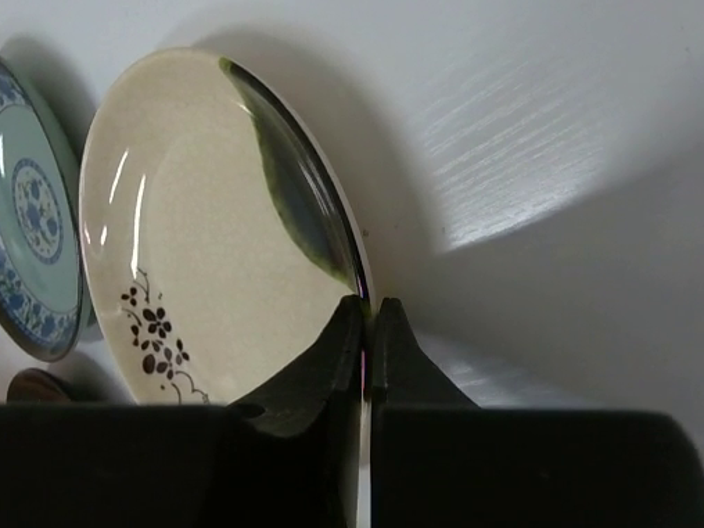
the spot at pixel column 452, row 117 depth value - 12.7 cm.
the spot at pixel column 676, row 88 depth value - 9.5 cm.
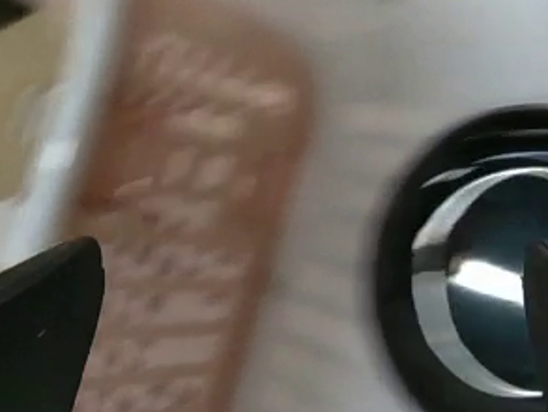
the spot at pixel column 187, row 45 depth value - 30.9 cm.
the spot at pixel column 122, row 364 depth value - 33.1 cm.
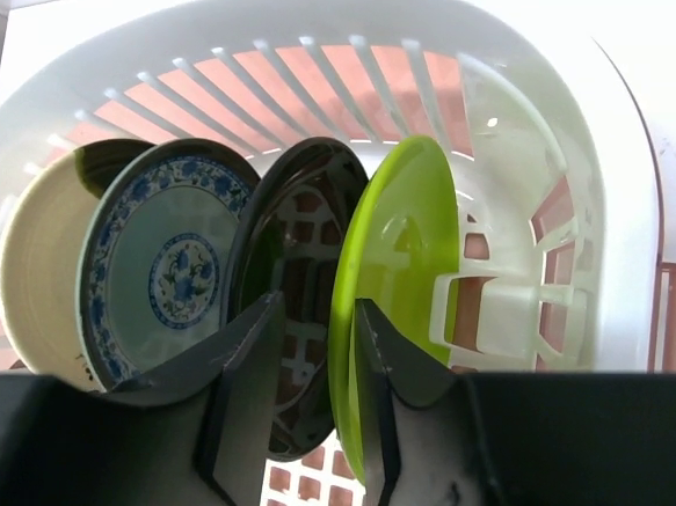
the spot at pixel column 172, row 347 depth value - 24.5 cm.
the spot at pixel column 40, row 430 depth value - 3.6 cm.
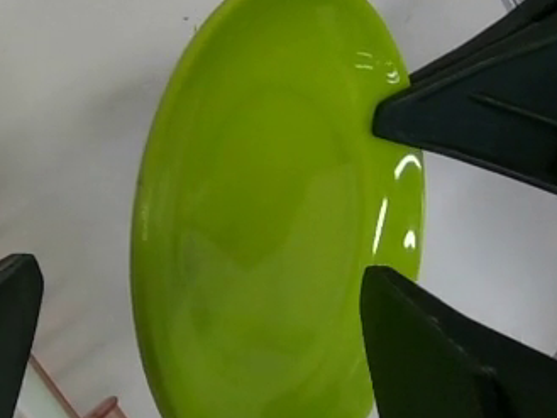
the spot at pixel column 434, row 408 depth value - 9.9 cm.
the spot at pixel column 478, row 149 depth value - 25.3 cm.
